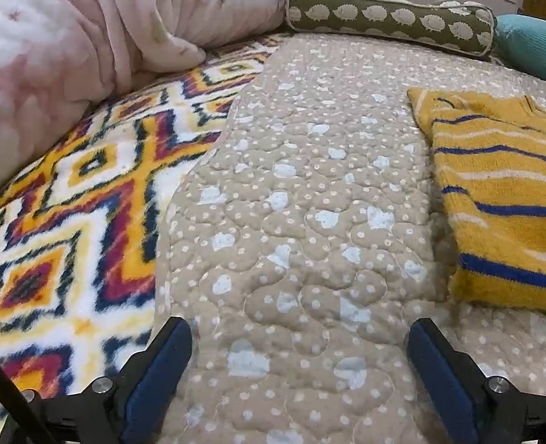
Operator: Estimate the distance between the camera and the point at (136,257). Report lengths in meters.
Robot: 0.149
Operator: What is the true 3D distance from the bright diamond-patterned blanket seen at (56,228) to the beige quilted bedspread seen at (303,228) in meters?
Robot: 0.168
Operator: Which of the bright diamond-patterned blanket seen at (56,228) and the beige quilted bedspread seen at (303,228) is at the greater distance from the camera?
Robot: bright diamond-patterned blanket
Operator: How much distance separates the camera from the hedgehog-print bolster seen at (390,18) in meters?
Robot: 0.425
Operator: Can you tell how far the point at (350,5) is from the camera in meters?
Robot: 0.436
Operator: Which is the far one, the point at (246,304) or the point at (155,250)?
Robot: point at (155,250)
